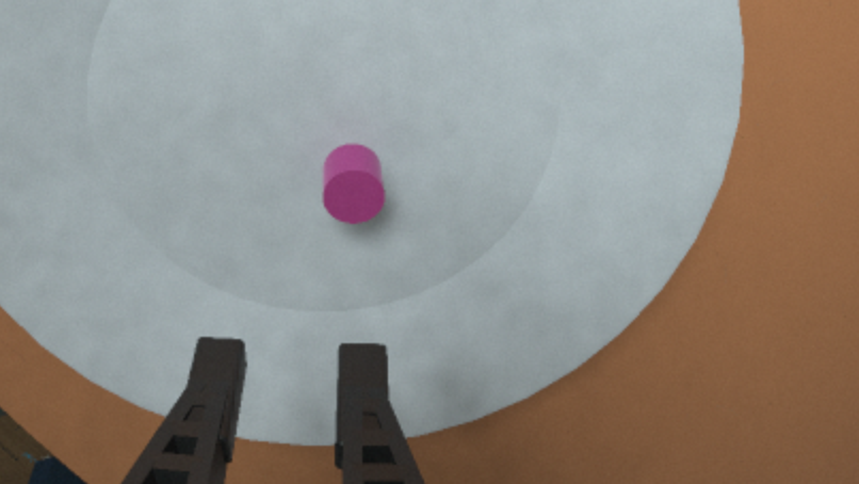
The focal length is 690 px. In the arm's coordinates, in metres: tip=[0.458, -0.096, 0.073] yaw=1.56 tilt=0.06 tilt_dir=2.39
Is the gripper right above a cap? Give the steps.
Cap: at (352, 184)
Going straight down, the gripper lands at: (306, 124)
Error right in the picture ≈ 0.014 m
Error up in the picture ≈ -0.011 m
Picture right, in the arm's axes = (cos(yaw), sin(yaw)) = (cos(1.56), sin(1.56)) = (0.011, 1.000)
Picture up, in the arm's axes = (-sin(yaw), cos(yaw)) = (-1.000, 0.011)
Move = error right × picture right + error up × picture up = 0.014 × (0.011, 1.000) + (-0.011) × (-1.000, 0.011) = (0.011, 0.014) m
Target = tip + move = (0.458, -0.096) + (0.011, 0.014) = (0.469, -0.082) m
Distance to move = √(0.011² + 0.014²) = 0.018 m
Lined up (within 0.02 m)? 0.018 < 0.02, so yes
